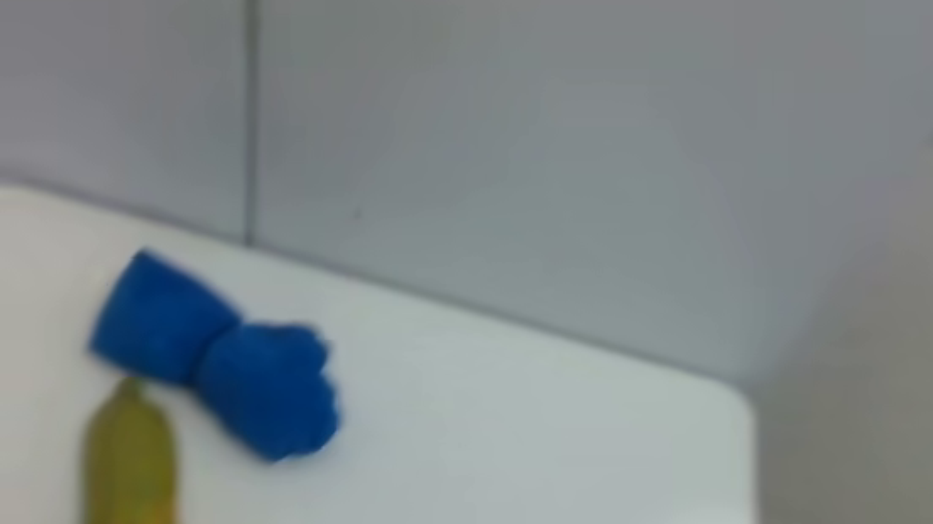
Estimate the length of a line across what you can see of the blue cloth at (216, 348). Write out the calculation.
Actual size ≈ 16.9 cm
Endpoints: (115, 285), (337, 424)
Apparent size = √((337 - 115)² + (424 - 285)²) = 262 px
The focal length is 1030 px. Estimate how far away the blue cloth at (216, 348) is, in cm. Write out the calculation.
Depth = focal length · actual size / apparent size = 1030 · 16.9 / 262 = 66.4 cm
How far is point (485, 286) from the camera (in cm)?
75.6
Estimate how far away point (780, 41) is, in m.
0.575
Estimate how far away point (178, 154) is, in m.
0.682
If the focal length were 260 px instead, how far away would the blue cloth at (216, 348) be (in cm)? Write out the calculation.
Depth = focal length · actual size / apparent size = 260 · 16.9 / 262 = 16.8 cm
